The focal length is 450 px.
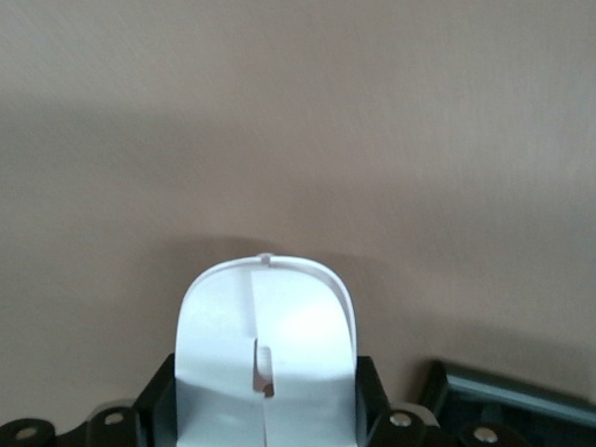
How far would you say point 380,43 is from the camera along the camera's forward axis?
152 millimetres

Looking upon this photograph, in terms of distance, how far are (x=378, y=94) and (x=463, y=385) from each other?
0.110 metres

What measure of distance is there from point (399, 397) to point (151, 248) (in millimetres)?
112

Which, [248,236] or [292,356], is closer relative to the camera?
[292,356]

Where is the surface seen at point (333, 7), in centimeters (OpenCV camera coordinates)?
(1.2, -7.2, 15.0)

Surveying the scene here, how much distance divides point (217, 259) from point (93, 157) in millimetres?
56

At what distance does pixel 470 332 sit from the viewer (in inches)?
6.75

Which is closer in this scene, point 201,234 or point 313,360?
point 313,360

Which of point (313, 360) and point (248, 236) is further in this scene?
point (248, 236)

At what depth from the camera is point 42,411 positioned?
0.175m

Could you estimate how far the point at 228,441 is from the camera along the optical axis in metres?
0.146

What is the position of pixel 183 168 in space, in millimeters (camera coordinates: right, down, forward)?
(-40, -19, 159)

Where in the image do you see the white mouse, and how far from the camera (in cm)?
(265, 374), 14.4 cm

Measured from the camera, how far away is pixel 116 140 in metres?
0.157

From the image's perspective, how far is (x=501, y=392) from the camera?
0.548 feet

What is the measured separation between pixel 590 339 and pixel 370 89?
12.8 cm

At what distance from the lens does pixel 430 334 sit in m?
0.171

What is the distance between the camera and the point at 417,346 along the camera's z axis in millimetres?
172
